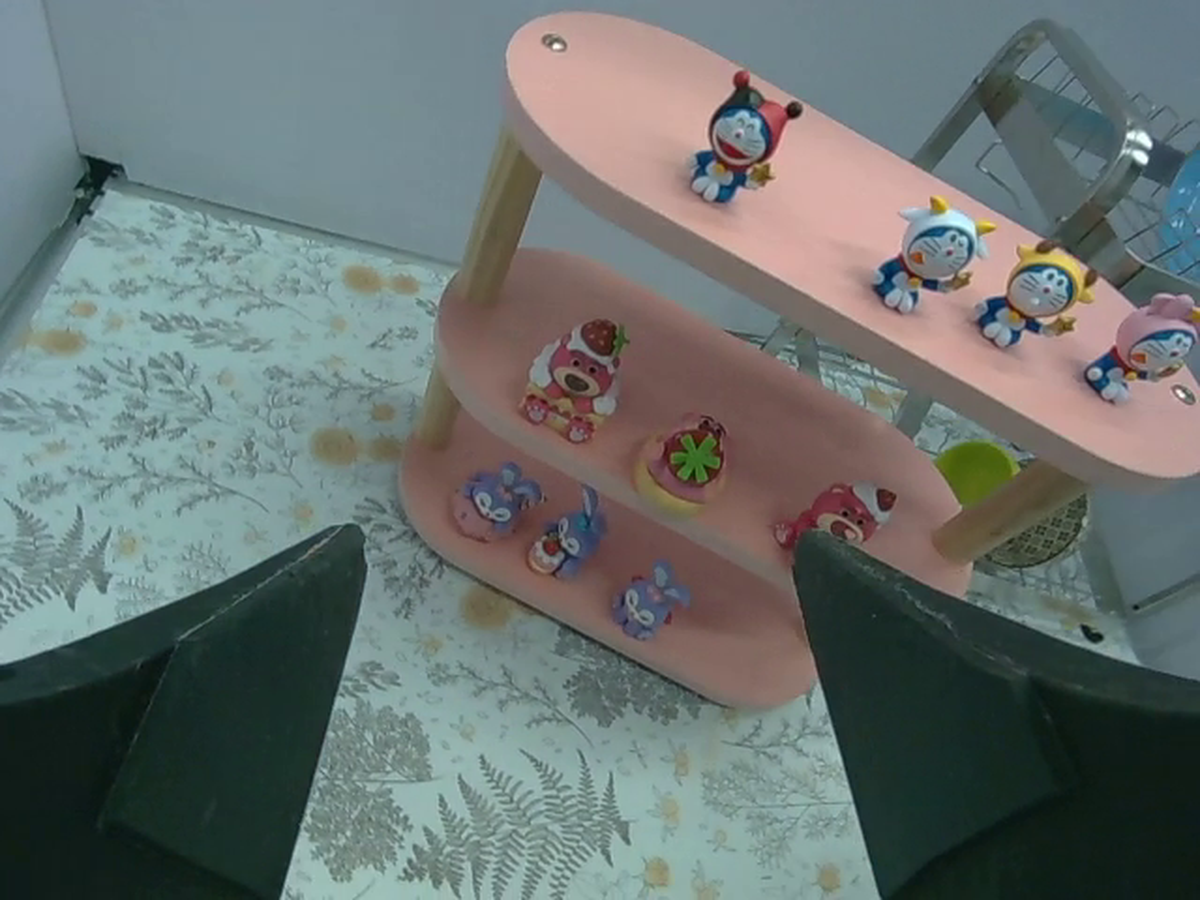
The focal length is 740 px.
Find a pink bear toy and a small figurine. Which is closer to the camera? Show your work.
Pink bear toy: pixel (844, 510), depth ≈ 40.9 cm
Small figurine: pixel (747, 122), depth ≈ 29.1 cm
Compare the depths: 29.1 < 40.9
Closer to the camera: small figurine
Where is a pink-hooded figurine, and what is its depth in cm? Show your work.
Pixel: (1155, 336)
Opposite edges: (1121, 322), (1172, 374)
Span in pixels = √((1172 - 1121)² + (374 - 322)²) = 73 px
Actual span ≈ 3.2 cm
Distance = focal length · actual span / span in pixels = 740 · 3.2 / 73 = 32.4 cm
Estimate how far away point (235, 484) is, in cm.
55.4
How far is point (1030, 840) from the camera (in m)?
0.072
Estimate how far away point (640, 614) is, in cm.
53.3
